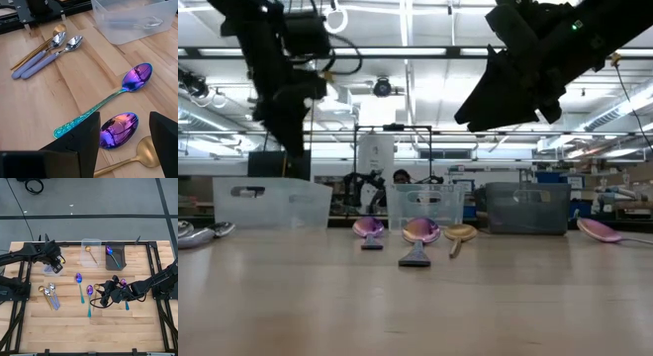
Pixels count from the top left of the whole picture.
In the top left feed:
Question: how far should the hand go to the side and up or down to be in front of the purple spoon at <118, 129>
Answer in inches. Round it. Leave out the unit. Positive means right and up.
Answer: +0, -3

Question: Fingertips to the gold spoon at <138, 154>: how far in inches? Round it. Leave out the unit.
Answer: 5

Question: Looking down the gripper's axis, how far ahead of the tips is the purple spoon at <118, 129> in inches? Round it. Leave out the unit.
Answer: 4

